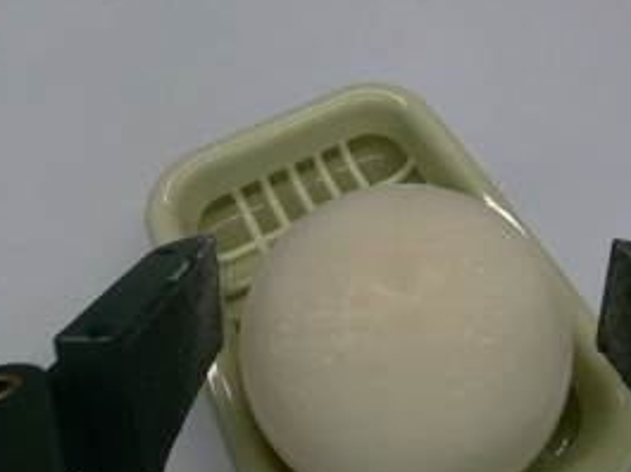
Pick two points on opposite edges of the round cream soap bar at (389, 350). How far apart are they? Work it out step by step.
Real span: about 6.3 cm
Edge pixels: (241, 350), (570, 350)
Span in pixels = 570 - 241 = 329 px
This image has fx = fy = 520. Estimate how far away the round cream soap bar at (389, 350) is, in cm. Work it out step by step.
Depth = focal length * real span / span in pixels = 520 * 6.3 / 329 = 10.0 cm
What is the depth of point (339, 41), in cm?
20.7
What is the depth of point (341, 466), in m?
0.091
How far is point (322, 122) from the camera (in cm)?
15.0
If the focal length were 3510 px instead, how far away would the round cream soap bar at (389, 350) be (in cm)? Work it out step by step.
Depth = focal length * real span / span in pixels = 3510 * 6.3 / 329 = 67.2 cm
